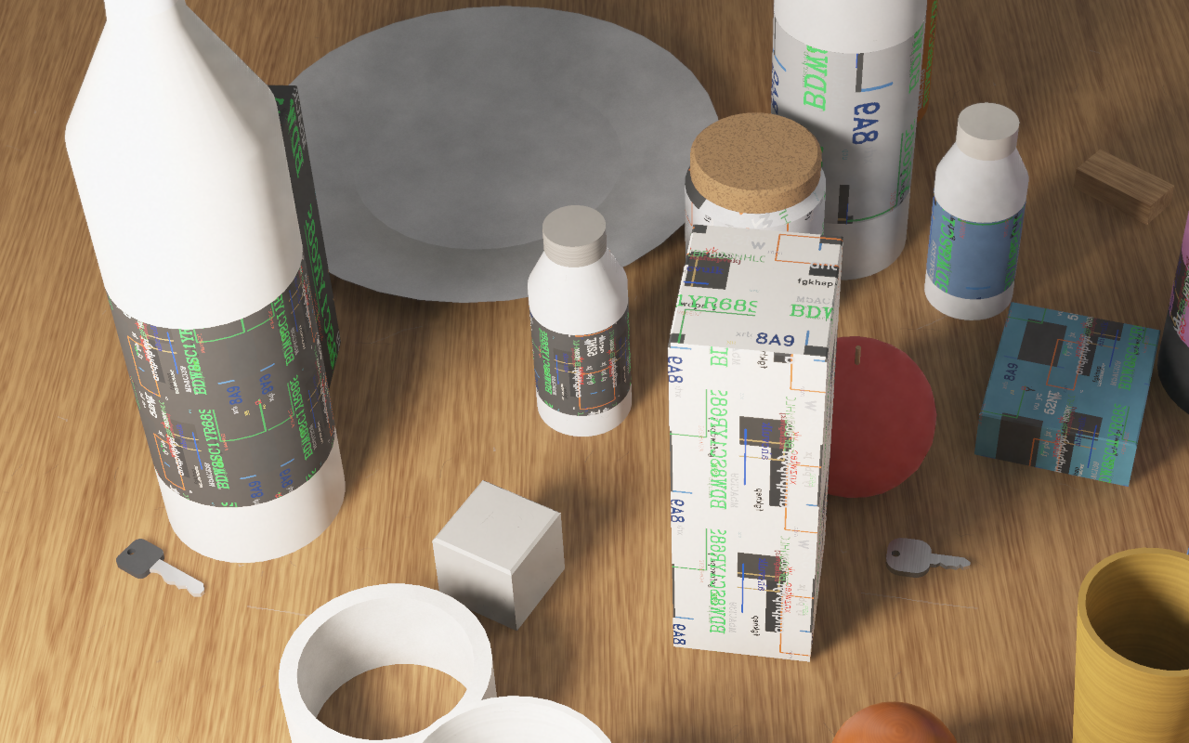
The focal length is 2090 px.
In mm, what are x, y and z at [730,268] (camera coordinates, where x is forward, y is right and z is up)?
(851, 55, 42)

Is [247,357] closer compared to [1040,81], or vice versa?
[247,357]

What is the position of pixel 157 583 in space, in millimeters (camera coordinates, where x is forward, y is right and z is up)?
(996, -208, -101)

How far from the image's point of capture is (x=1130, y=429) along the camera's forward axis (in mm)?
1003

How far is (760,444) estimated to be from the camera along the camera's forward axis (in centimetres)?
85.3

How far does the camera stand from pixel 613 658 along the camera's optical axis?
95.4cm

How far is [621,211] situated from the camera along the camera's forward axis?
1.162m

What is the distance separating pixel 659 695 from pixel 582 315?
7.25 inches

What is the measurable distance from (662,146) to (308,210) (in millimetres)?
256

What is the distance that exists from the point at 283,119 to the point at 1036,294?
1.355ft

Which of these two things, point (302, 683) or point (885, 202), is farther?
point (885, 202)

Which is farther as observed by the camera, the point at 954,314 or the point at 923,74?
the point at 923,74

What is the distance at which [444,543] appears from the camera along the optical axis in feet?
3.123

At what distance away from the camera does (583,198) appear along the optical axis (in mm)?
1179

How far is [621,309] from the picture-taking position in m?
1.010

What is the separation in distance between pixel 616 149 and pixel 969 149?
0.803ft

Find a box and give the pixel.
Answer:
(1067, 394)

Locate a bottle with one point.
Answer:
(977,216)

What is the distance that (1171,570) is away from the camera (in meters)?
0.861
